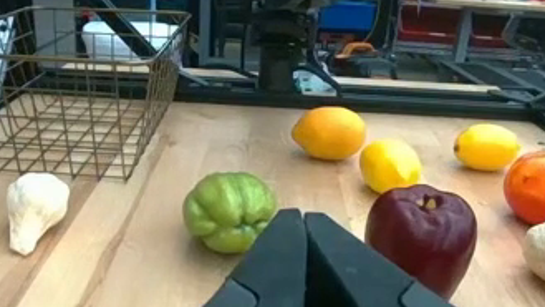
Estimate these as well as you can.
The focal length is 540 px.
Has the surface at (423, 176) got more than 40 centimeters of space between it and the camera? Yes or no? yes
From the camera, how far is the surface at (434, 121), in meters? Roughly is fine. 0.75 meters
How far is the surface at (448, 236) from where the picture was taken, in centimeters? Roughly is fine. 33 centimeters
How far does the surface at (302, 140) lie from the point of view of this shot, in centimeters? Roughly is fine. 59 centimeters
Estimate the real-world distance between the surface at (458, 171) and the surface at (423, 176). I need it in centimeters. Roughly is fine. 5 centimeters
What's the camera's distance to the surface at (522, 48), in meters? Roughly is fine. 3.52 meters
